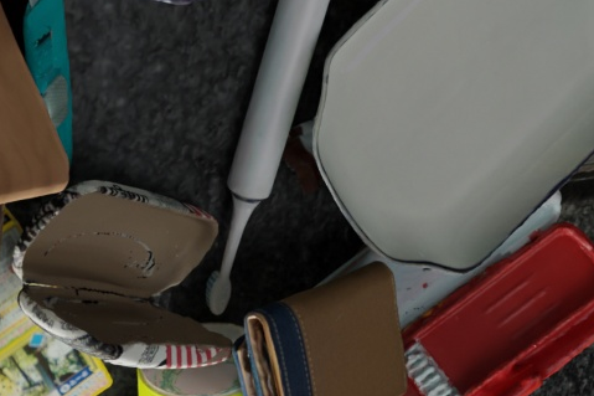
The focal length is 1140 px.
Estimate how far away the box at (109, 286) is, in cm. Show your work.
Opposite edges: (15, 250), (209, 250)
Physical size ≈ 10.1 cm
Size in the image = 209 - 15 = 194 px
Depth = focal length * physical size / size in the image = 1140 * 10.1 / 194 = 59.4 cm
